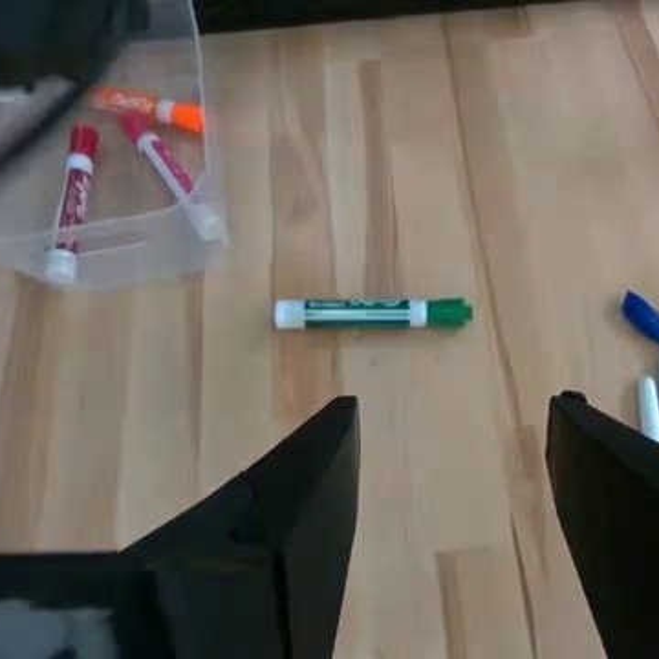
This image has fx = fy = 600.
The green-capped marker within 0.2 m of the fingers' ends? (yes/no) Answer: No.
